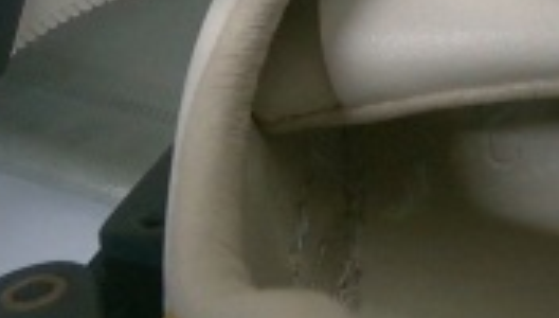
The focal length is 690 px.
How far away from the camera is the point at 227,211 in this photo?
7.2 centimetres

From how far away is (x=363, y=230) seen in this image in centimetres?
9.5

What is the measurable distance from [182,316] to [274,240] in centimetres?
1.8

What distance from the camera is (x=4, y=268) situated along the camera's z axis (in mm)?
173

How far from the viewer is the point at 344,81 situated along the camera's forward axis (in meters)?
0.078

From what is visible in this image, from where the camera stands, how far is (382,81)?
0.250 feet

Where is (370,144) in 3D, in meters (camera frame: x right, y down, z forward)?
(0.013, -0.002, 0.098)

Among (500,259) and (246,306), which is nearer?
(246,306)

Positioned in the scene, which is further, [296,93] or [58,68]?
[58,68]

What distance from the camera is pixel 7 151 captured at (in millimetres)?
186

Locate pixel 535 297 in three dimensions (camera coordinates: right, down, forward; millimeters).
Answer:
(32, 18, 84)

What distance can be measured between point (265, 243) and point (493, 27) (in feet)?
0.114

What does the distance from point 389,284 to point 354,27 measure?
3.5cm

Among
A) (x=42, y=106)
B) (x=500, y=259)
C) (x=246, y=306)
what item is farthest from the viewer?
(x=42, y=106)

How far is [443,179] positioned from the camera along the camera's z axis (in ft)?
0.308

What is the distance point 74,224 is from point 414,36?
12.0cm

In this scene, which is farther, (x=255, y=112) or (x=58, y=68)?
(x=58, y=68)

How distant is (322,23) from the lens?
79 mm

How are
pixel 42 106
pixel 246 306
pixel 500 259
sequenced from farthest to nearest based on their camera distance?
pixel 42 106
pixel 500 259
pixel 246 306

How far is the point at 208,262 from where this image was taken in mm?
69

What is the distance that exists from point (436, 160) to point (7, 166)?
0.410 ft

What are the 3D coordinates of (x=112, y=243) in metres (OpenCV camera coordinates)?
(-0.017, 0.009, 0.081)
